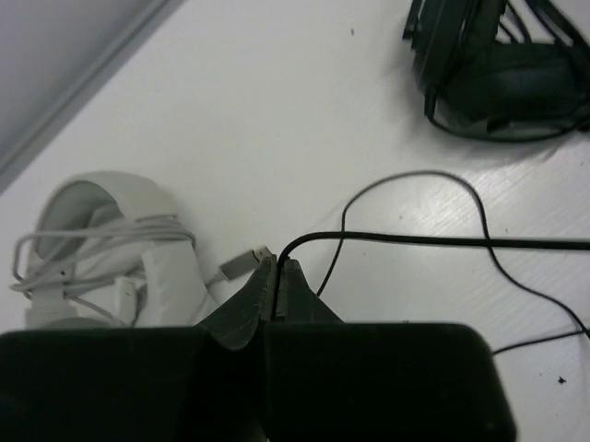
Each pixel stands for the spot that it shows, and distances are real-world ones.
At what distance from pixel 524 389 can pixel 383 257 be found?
0.451 ft

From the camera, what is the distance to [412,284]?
0.286 m

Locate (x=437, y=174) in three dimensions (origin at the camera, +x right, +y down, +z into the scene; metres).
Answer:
(0.111, -0.037, 0.286)

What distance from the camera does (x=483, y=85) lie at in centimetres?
21.9

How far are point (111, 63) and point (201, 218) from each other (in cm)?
21.1

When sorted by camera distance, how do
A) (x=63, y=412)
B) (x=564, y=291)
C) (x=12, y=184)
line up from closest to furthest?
(x=63, y=412)
(x=564, y=291)
(x=12, y=184)

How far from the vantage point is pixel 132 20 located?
0.399 m

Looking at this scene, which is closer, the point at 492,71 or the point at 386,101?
the point at 492,71

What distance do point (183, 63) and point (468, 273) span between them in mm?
323

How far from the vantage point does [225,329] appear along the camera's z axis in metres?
0.077

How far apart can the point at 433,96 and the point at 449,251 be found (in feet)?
0.386

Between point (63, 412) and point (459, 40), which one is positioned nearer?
point (63, 412)

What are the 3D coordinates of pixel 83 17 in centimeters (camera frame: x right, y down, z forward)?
(-22.1, -21.0, 36.8)

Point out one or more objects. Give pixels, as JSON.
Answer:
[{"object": "pale grey plastic headset", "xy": [102, 239]}, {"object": "thin black cable", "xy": [442, 241]}]

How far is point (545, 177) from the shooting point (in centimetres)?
26.6

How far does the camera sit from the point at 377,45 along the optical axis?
0.306 metres

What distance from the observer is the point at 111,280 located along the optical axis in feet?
1.164

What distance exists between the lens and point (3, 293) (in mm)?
398
